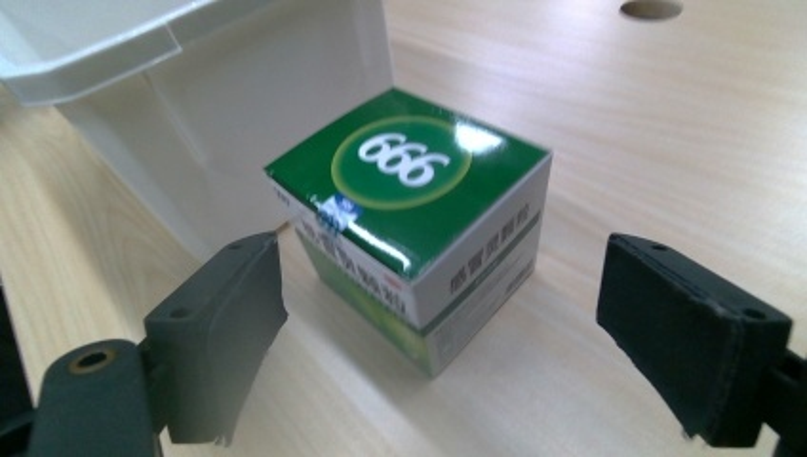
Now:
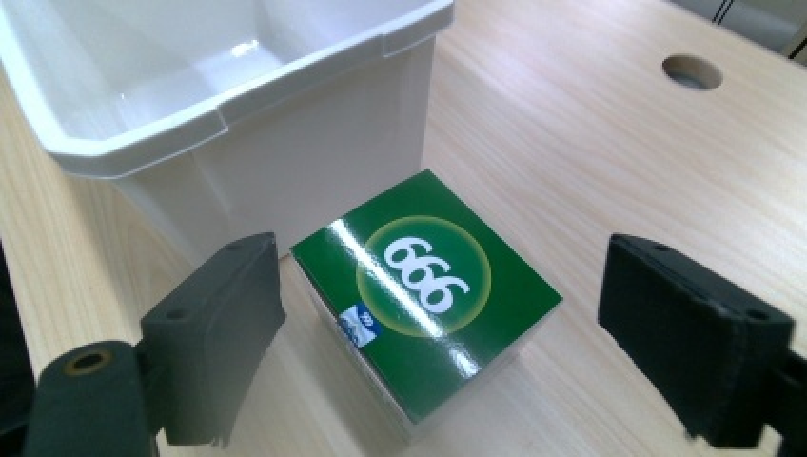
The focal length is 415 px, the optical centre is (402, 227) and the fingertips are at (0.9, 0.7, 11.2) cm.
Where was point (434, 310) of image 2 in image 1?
[415, 182]
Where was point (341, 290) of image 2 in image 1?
[317, 186]
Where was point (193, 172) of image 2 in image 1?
[155, 104]
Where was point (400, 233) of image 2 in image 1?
[372, 133]
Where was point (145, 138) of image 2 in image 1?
[93, 51]
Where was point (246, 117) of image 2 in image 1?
[199, 38]
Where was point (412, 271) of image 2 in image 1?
[388, 158]
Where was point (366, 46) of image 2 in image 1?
out of view
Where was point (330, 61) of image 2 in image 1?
out of view
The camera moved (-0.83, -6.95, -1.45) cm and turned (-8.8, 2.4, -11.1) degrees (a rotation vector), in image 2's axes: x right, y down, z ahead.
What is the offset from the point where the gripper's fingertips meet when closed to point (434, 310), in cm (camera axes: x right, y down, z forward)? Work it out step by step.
Same point in image 1: (415, 182)
Lens distortion: small
Corrected for the turn = (415, 182) rotated by (8.8, -2.4, 11.1) degrees = (413, 118)
Parallax in y = 118 - 310 = -192 px
Pixels from centre = 118 - 227 = -109 px
Depth = (focal length * move down - pixels from centre * move ahead) / parallax = (415 * (-6.95) - (-109) * (-1.45)) / (-192) = (-2884.25 - 158.05) / (-192) = -3042.3 / (-192) = 15.8 cm
Right of the camera = (x - centre x) * depth / focal length = (434 - 402) * 15.8 / 415 = 1.2 cm
Down from the camera = (y - centre y) * depth / focal length = (310 - 227) * 15.8 / 415 = 3.2 cm
Offset = (right, down, depth) - fingertips = (1.2, 3.2, 15.8) - (0.9, 0.7, 11.2) = (0.3, 2.5, 4.6) cm
Between the fingers? no
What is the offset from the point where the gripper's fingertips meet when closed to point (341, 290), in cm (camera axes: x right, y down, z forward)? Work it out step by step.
Same point in image 1: (317, 186)
Lens distortion: small
Corrected for the turn = (317, 186) rotated by (8.8, -2.4, 11.1) degrees = (312, 102)
Parallax in y = 102 - 290 = -188 px
Pixels from centre = 102 - 227 = -125 px
Depth = (focal length * move down - pixels from centre * move ahead) / parallax = (415 * (-6.95) - (-125) * (-1.45)) / (-188) = (-2884.25 - 181.25) / (-188) = -3065.5 / (-188) = 16.3 cm
Right of the camera = (x - centre x) * depth / focal length = (341 - 402) * 16.3 / 415 = -2.4 cm
Down from the camera = (y - centre y) * depth / focal length = (290 - 227) * 16.3 / 415 = 2.5 cm
Offset = (right, down, depth) - fingertips = (-2.4, 2.5, 16.3) - (0.9, 0.7, 11.2) = (-3.3, 1.8, 5.1) cm
Between the fingers? no
